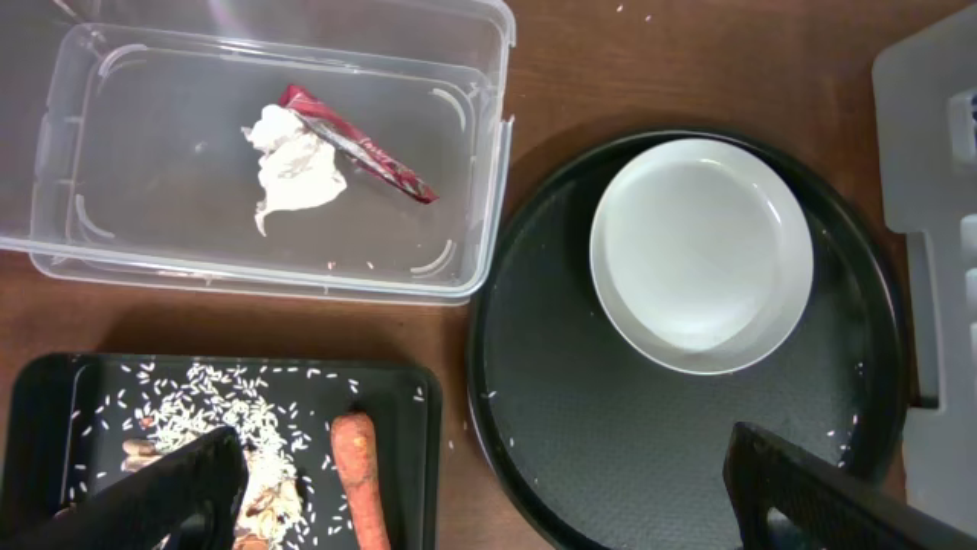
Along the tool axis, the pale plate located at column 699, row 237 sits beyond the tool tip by 31 cm.
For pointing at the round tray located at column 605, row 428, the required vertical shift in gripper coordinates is down.
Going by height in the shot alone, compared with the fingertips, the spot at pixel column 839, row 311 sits higher.
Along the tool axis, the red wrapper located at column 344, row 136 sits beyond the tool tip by 28 cm.
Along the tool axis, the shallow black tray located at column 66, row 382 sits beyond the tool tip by 20 cm.
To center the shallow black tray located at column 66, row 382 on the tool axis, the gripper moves 29 cm left and 14 cm down.
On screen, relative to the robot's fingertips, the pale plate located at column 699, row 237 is higher.
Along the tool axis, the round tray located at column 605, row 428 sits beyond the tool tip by 23 cm.
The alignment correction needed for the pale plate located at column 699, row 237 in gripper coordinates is 17 cm right and 8 cm down.
